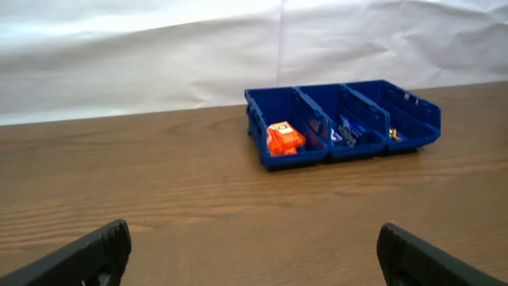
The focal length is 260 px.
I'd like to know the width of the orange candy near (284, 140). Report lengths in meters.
Best guess: 0.057 meters.
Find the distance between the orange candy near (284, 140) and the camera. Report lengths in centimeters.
The depth is 40.8 centimeters.
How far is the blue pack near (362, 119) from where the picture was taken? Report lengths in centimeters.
About 45.2 centimeters from the camera.
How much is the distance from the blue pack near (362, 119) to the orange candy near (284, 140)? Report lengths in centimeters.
That's roughly 15.5 centimeters.
